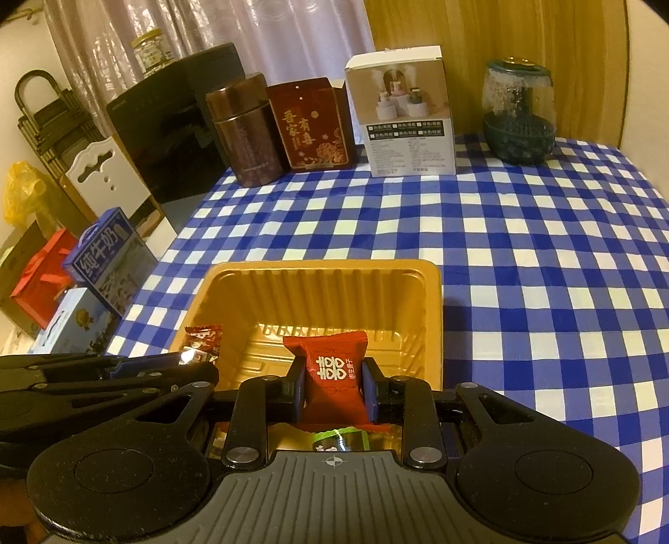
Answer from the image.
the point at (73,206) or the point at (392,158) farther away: The point at (73,206).
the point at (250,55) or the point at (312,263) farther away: The point at (250,55).
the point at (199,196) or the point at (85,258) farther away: The point at (199,196).
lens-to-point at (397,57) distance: 13 inches.
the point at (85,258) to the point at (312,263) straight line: 28 inches.
